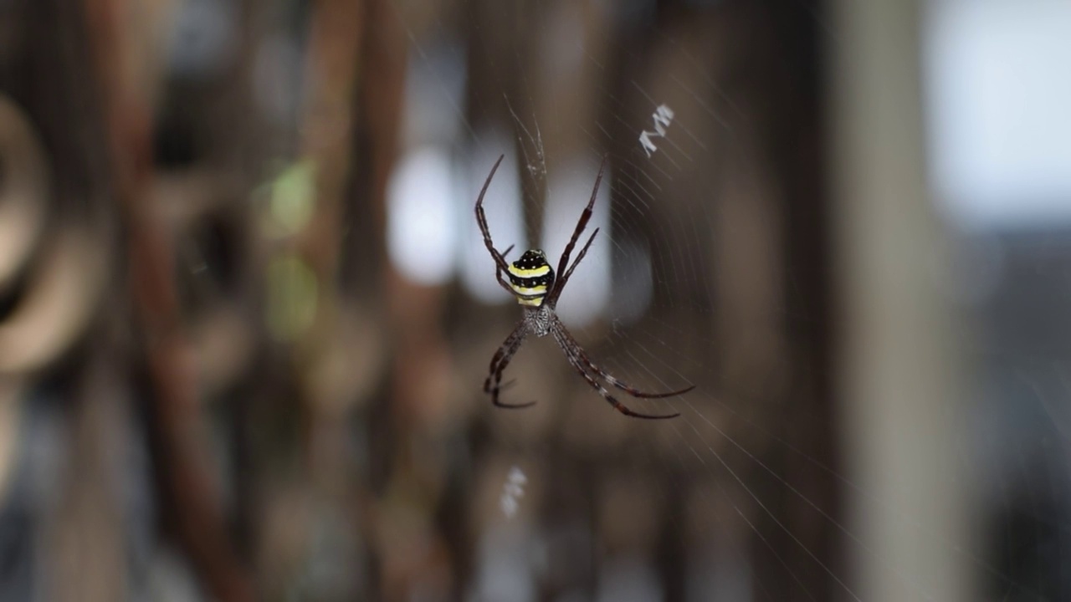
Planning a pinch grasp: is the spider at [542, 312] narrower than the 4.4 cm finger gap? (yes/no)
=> Yes
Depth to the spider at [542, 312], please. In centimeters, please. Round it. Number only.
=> 14
